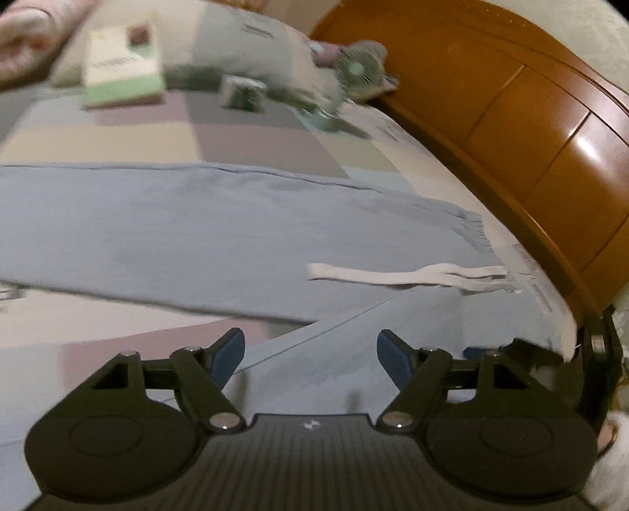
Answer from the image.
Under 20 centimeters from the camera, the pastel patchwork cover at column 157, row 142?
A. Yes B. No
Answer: B. No
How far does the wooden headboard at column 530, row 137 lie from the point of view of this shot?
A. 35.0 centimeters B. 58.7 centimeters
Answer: B. 58.7 centimeters
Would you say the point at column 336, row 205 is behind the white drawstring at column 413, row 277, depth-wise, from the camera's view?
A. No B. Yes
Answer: B. Yes
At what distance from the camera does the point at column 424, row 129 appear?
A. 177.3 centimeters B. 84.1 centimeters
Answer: B. 84.1 centimeters
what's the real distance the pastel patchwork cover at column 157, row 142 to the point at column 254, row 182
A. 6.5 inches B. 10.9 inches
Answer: A. 6.5 inches
